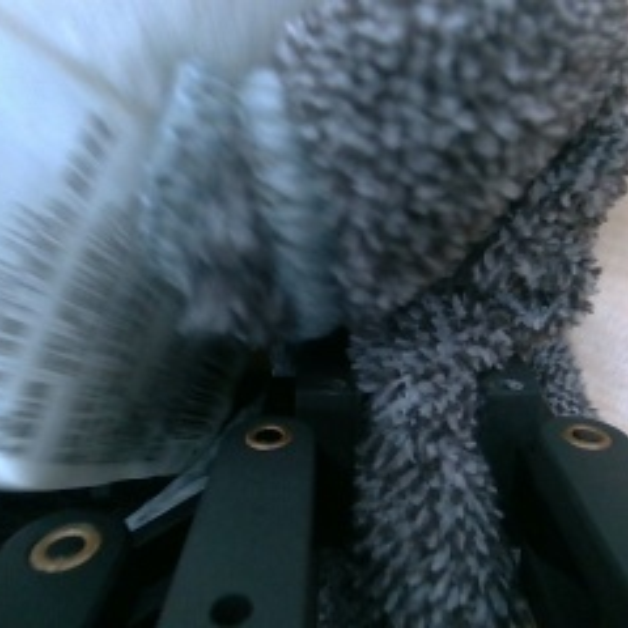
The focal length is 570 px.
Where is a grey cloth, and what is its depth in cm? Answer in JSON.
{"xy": [453, 124], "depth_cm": 7.0}
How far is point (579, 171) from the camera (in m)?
0.083
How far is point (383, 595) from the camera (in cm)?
6.9
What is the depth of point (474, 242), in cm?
8.2
